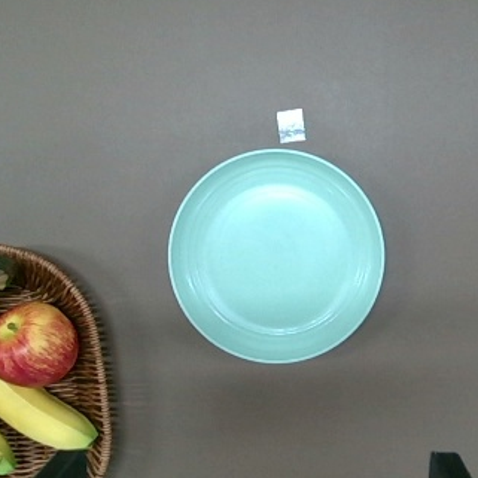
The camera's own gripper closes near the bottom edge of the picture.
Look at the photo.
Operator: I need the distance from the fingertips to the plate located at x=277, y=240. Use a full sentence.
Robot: The gap from the gripper tips to the plate located at x=277, y=240 is around 39.0 centimetres.
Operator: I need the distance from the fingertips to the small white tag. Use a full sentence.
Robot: The gap from the gripper tips to the small white tag is around 42.2 centimetres.
